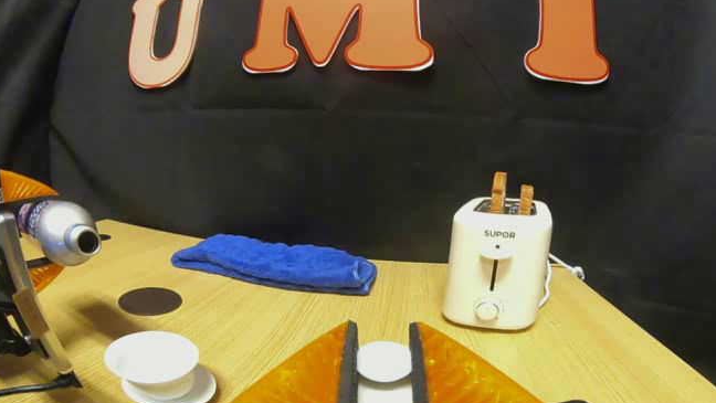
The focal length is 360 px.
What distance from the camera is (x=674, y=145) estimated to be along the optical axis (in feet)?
1.323

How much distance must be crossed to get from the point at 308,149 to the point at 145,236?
47.2cm

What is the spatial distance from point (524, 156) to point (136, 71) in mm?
898

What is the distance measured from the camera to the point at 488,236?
0.360 metres

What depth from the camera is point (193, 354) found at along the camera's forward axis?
234 millimetres

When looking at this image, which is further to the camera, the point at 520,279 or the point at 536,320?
the point at 536,320

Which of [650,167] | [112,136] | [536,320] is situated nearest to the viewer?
[536,320]

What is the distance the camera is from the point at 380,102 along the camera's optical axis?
1.847ft

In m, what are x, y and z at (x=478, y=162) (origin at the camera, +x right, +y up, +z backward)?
(0.197, 0.069, -0.546)

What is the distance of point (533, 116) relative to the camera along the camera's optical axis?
0.490 m

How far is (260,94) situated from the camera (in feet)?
2.052

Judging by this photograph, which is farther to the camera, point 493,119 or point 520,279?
point 493,119

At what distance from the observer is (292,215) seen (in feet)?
2.210

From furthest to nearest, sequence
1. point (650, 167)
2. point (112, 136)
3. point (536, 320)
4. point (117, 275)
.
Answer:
point (112, 136) > point (117, 275) > point (650, 167) > point (536, 320)

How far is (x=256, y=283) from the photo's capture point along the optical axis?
0.548 meters

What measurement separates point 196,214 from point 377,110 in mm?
477

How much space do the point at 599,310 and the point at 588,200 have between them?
0.718 feet

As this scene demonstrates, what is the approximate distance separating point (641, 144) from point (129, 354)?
725mm

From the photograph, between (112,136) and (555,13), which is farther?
(112,136)

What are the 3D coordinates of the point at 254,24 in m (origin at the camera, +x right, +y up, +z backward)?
(-0.210, 0.387, -0.592)

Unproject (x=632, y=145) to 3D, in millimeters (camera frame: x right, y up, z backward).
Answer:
(444, 93, -438)

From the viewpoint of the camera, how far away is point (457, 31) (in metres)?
0.483

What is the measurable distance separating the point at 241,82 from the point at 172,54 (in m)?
0.226
